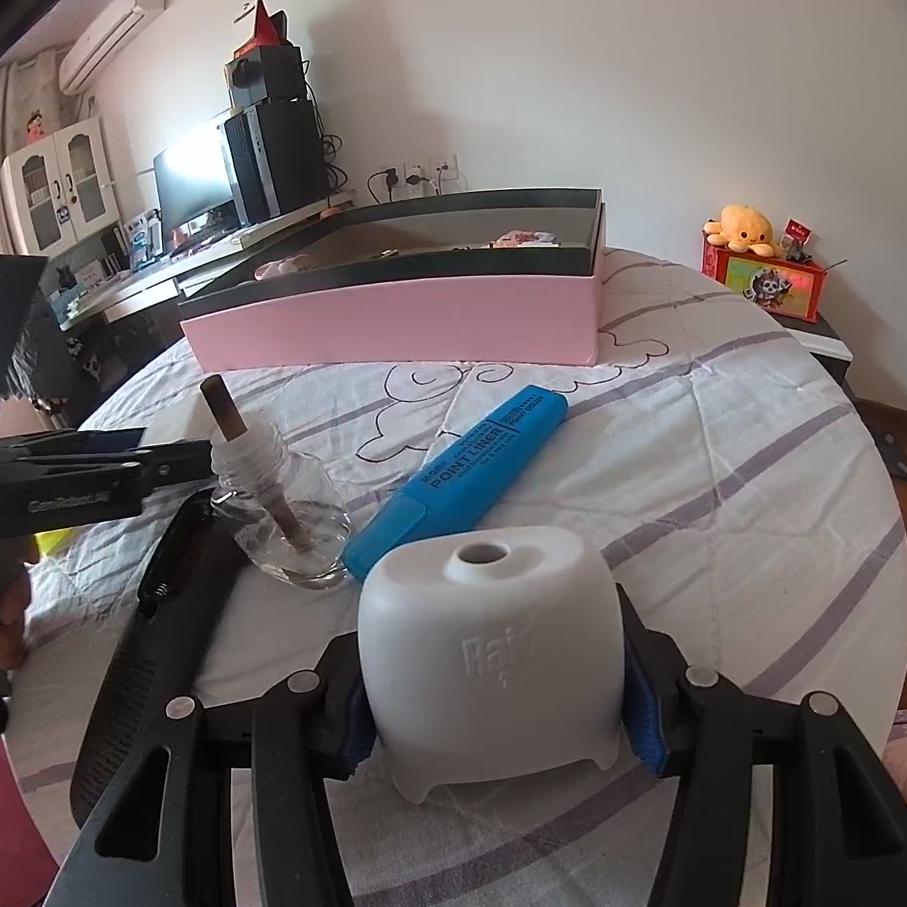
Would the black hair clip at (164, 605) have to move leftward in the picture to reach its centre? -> No
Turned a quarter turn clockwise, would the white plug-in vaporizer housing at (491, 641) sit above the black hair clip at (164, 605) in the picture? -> No
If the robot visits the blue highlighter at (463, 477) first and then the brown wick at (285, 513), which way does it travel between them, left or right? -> Left
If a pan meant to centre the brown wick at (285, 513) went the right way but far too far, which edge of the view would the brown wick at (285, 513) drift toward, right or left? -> Right
